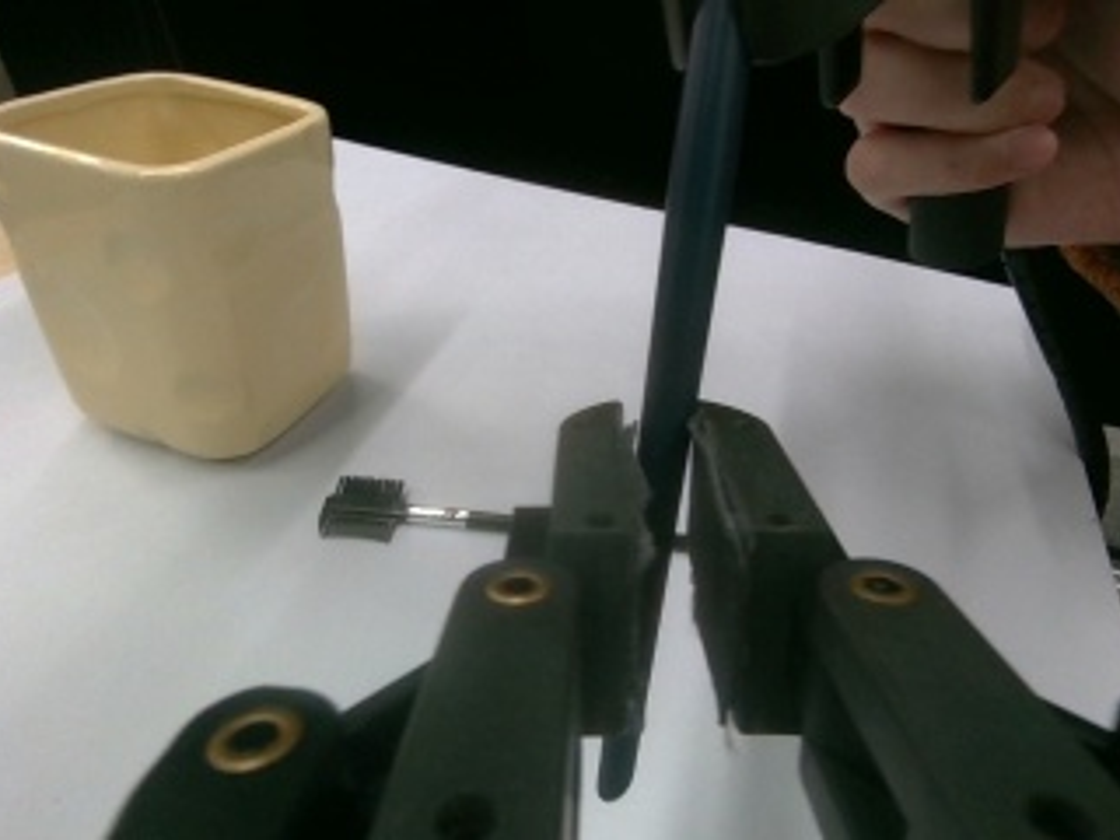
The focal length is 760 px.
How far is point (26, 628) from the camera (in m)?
0.215
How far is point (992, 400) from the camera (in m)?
0.365
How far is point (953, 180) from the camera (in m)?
0.189
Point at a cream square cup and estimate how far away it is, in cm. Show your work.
Position in the image: (236, 344)
Edges: (134, 76), (220, 455)
Apparent span = √((220 - 134)² + (455 - 76)²) = 389 px
True span ≈ 13.8 cm
Distance from the camera = focal length × true span / apparent span = 760 × 13.8 / 389 = 27.0 cm
